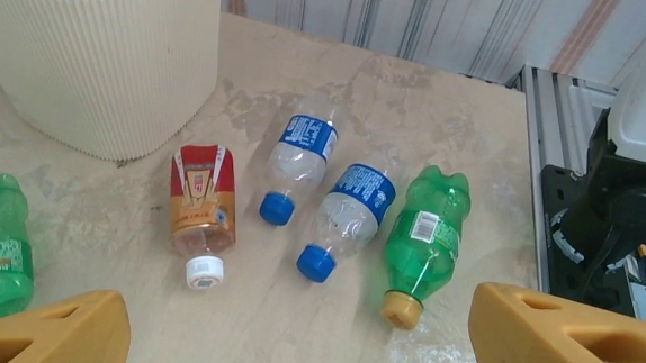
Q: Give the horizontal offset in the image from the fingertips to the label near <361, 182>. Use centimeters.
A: 6.2 cm right
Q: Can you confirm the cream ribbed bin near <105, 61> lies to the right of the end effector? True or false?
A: false
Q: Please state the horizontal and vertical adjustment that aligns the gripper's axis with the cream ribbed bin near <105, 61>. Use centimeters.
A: 16.0 cm left and 2.6 cm down
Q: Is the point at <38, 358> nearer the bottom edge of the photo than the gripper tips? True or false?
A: true
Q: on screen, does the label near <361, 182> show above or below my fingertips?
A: above
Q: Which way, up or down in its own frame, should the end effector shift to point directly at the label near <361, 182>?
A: down
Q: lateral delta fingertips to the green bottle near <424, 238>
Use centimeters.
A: 11.0 cm right
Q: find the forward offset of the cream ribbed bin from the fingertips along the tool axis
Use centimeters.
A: 29.2 cm
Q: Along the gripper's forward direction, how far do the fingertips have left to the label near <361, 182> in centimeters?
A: 28.3 cm
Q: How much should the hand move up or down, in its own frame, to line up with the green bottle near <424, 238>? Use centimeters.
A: 16.1 cm down
